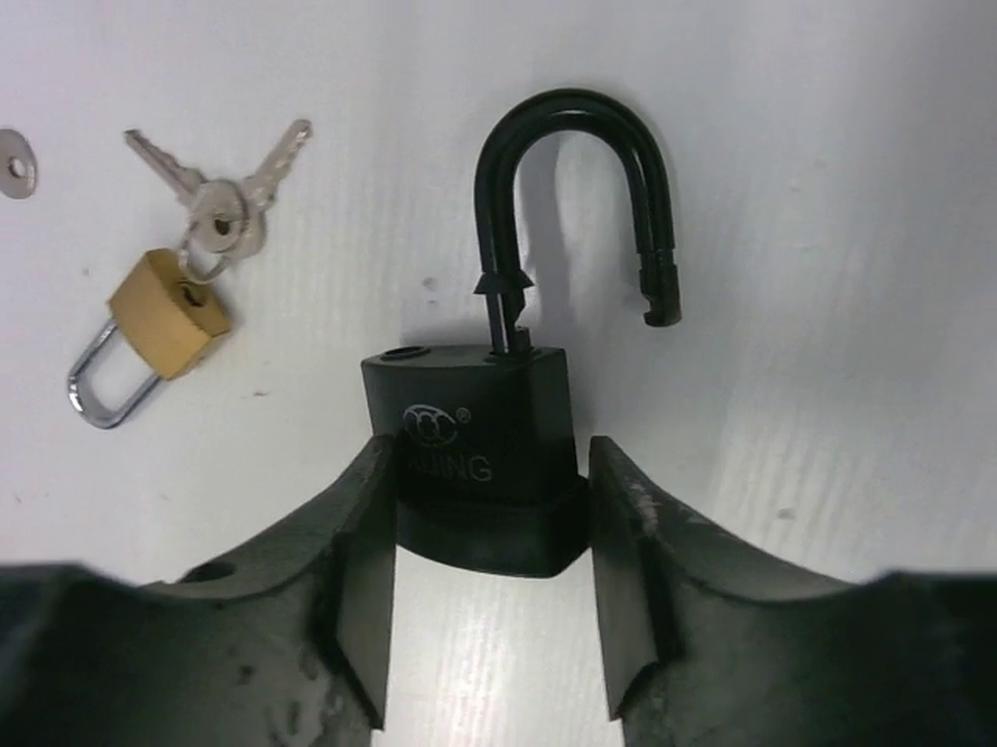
How far must the jaws travel forward to reach the level of the lock at pixel (172, 319)? Measure in millimeters. Reply in plain English.
Answer:
38 millimetres from the fingertips.
Is the pointing axis of your fingers within 35 millimetres of the shackle at pixel (558, 109)?
Answer:
Nope.
I need to line up with the black padlock at pixel (493, 494). How far sideways? Measure in millimeters. Reply in plain English.
Answer:
It comes to 1 millimetre left.
The lock at pixel (172, 319): left or right of the hand? Reply in plain English.
Answer:
Confirmed: left.
